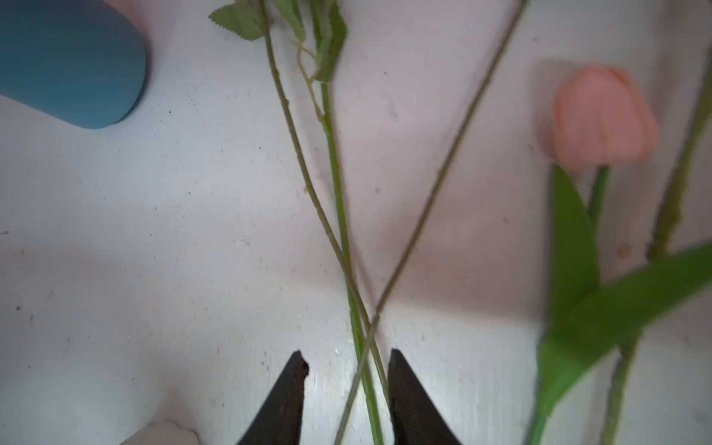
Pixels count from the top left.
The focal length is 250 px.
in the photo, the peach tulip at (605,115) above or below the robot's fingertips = above
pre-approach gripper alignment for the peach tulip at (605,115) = 5 inches to the right and 3 inches up
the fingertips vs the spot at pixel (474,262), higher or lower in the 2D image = lower
